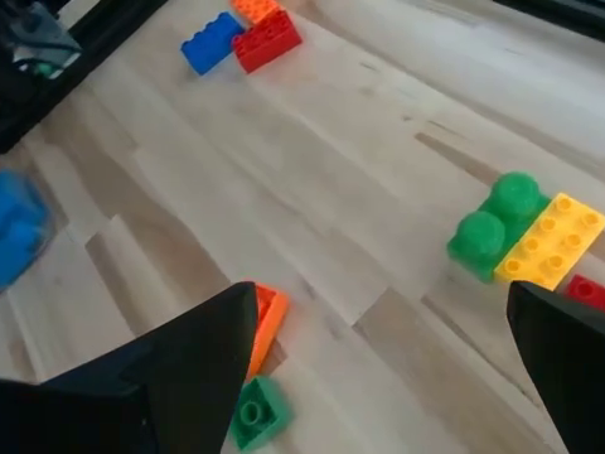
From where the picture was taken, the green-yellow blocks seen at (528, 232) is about 8.9 in away.
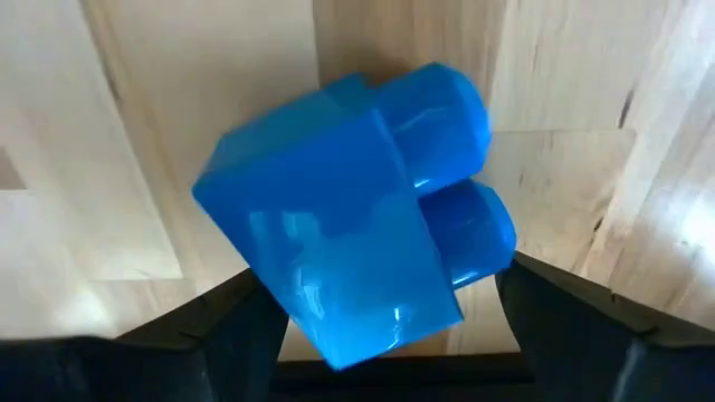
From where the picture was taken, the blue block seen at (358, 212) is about 2.8 in away.
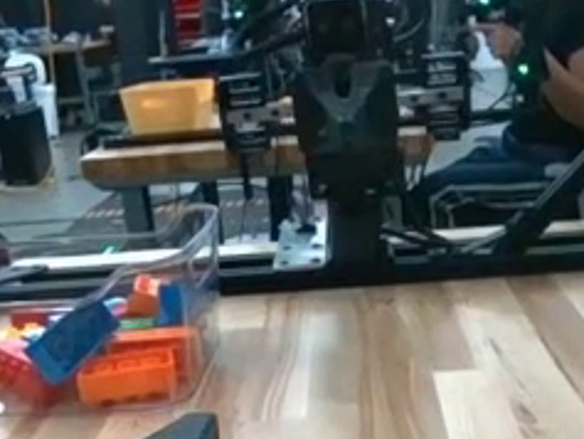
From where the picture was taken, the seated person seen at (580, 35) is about 69.8 in away.
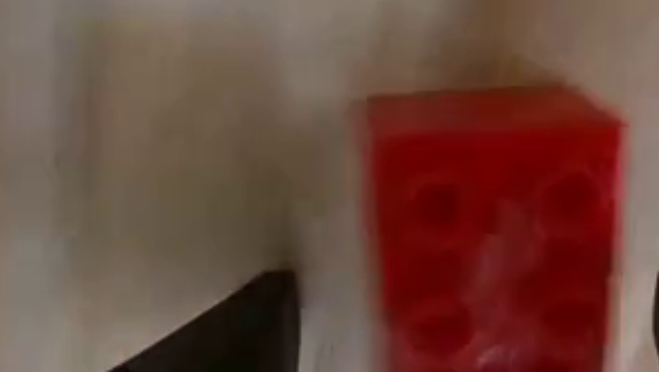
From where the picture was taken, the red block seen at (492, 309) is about 3.6 in away.
